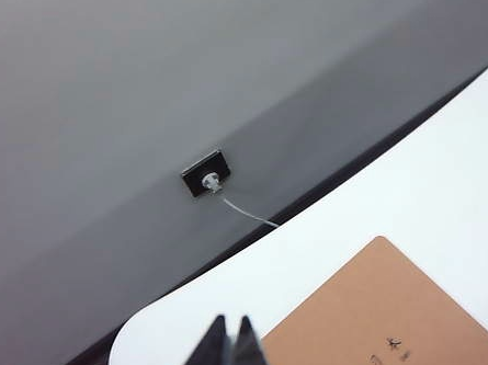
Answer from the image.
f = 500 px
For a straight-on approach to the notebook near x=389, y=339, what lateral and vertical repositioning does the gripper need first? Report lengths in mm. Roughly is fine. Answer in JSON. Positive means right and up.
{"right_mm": 103, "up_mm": -286}
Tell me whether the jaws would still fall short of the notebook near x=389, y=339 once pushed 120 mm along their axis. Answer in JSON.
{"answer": true}
